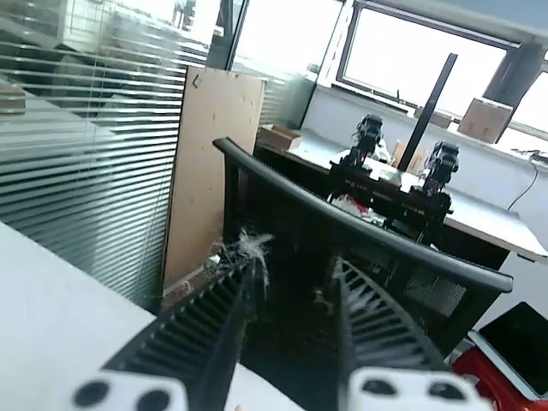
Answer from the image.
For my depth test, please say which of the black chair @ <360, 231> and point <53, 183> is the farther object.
point <53, 183>

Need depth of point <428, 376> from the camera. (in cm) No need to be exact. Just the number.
8

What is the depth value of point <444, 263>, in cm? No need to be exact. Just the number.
50

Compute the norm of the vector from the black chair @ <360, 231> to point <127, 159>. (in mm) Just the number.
719

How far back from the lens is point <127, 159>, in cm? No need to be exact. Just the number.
101

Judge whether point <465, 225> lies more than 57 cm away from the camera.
yep

